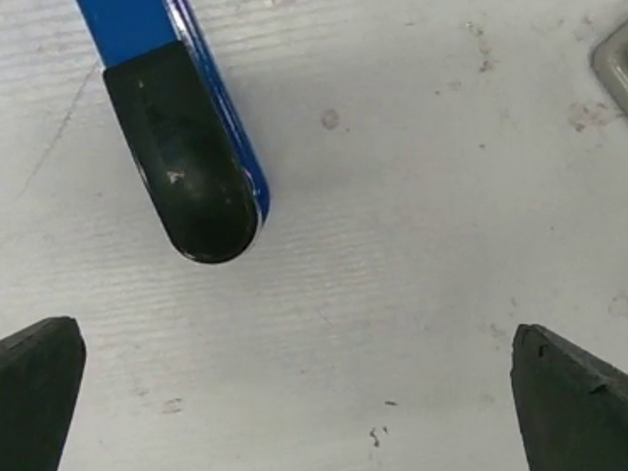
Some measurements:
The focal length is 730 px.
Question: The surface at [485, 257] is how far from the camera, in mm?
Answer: Approximately 288 millimeters

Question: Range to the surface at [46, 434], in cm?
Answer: Approximately 13 centimeters

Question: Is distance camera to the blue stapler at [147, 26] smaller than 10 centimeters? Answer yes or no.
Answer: No

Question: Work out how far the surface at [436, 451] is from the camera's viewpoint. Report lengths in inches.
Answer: Approximately 12 inches

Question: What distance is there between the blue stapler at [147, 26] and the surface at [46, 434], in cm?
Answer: Approximately 12 centimeters

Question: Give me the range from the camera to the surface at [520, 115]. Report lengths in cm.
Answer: Approximately 28 centimeters

